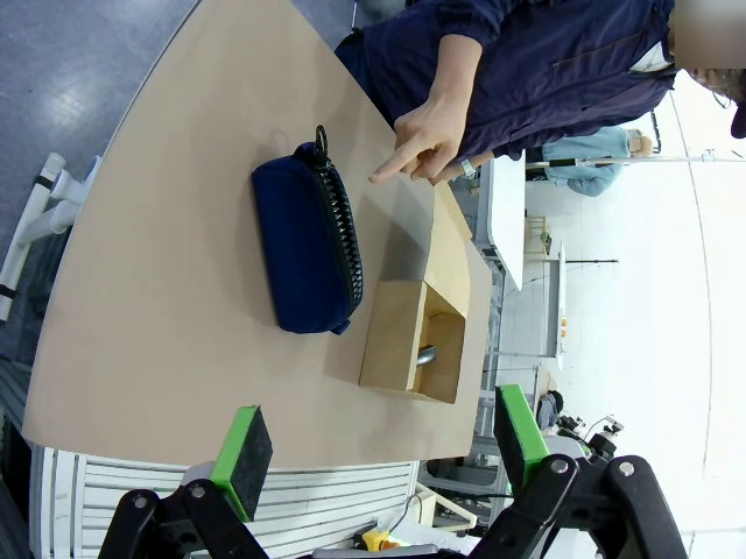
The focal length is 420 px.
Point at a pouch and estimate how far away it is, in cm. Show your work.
Location: (305, 245)
Edge pixels: (292, 155), (326, 331)
Size in the image = √((326 − 292)² + (331 − 155)²) = 179 px
Actual size ≈ 20.4 cm
Distance = focal length × actual size ÷ size in the image = 420 × 20.4 ÷ 179 = 47.9 cm
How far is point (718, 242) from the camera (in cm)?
346.2
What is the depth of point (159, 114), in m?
0.350
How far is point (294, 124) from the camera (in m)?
0.524
